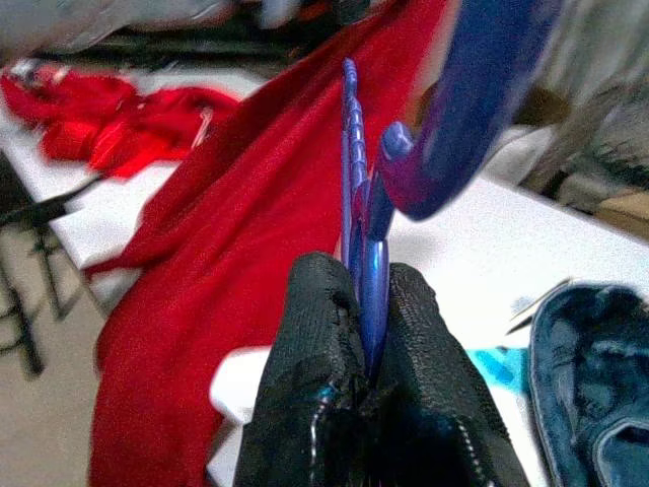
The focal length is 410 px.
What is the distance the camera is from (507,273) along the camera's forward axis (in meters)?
0.510

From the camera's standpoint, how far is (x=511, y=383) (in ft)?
0.737

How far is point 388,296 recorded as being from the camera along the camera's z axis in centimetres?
7.5

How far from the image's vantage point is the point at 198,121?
65.0 cm

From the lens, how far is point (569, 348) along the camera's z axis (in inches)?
9.38

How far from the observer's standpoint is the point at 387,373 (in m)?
0.065

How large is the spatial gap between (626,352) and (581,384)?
0.030 meters

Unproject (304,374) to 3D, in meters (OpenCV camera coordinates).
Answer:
(-0.003, 0.019, 0.058)

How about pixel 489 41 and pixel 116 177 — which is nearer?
pixel 489 41

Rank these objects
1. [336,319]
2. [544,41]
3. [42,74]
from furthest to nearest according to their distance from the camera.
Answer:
[42,74]
[336,319]
[544,41]

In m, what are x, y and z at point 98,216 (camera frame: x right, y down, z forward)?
(-0.261, -0.029, 0.475)

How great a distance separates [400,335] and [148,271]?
0.311 meters

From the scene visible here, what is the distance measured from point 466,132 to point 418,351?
33mm

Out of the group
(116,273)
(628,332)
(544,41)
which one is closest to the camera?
(544,41)

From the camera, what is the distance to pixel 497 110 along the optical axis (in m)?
0.046

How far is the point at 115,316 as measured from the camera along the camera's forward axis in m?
0.330

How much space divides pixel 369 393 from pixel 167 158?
0.639m

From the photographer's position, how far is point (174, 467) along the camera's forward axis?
25.2cm

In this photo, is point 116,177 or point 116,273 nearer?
point 116,273

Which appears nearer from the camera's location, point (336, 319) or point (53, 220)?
point (336, 319)

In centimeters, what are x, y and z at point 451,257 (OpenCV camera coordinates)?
(16.2, 2.0, 52.2)

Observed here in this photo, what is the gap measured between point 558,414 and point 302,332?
0.200m

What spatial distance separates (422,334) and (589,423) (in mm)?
195
